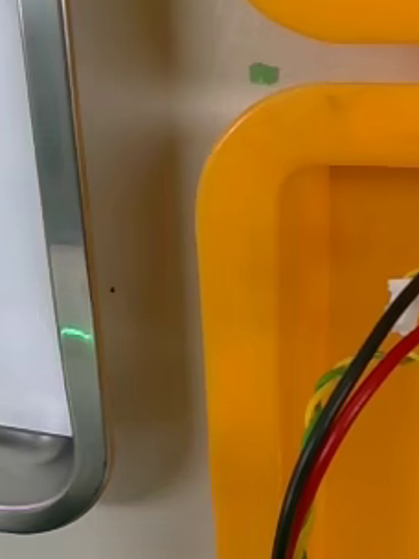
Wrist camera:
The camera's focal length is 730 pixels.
Query: Please compute the straight-line distance between pixel (388, 392) and pixel (373, 32). (in cm) No need to be exact. Don't use digits.
Result: Twelve centimetres.
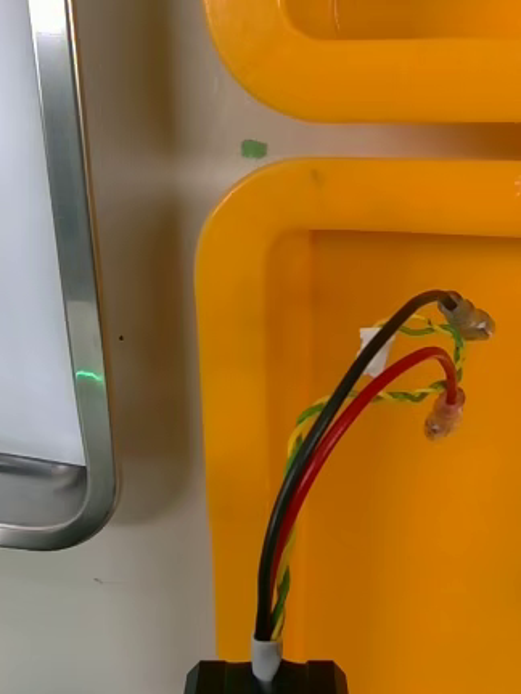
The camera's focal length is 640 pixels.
Query: Please compute the straight-line distance between pixel (402, 281) and pixel (44, 370). (in cm) No need to be exact. Don't use digits.
Result: Thirteen centimetres.
